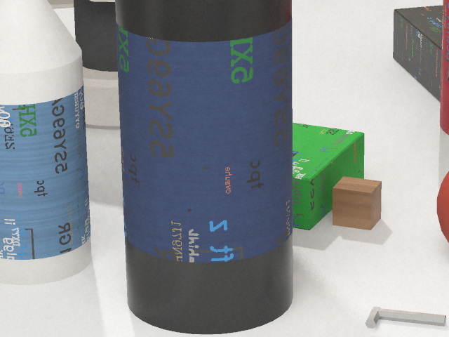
How far are point <165, 34> and the hex key at <404, 317> from each other? A rough figure will do. Spell it out.
nineteen centimetres
What's the depth to the block at <356, 203>? A rough figure will do. Spell it out.
one hundred three centimetres
For this image, is the hex key at <404, 317> less than 44 centimetres away from the camera? Write 1 for yes and 0 for no.
0
Let me know the depth of point <112, 132>. A rough figure will do. Spell it out.
one hundred nineteen centimetres
Camera-to-point <243, 171> range? A rough figure will do. Spell it out.
eighty-eight centimetres
Can you tell how far point <208, 266> is from the camera? A rough figure will do. Spell it out.
eighty-nine centimetres
How far back from the lens is point <165, 34>? A rough figure will do. Spell it out.
eighty-six centimetres
Let me know the depth of point <185, 296>. A rough figure will do. Spell it out.
ninety centimetres
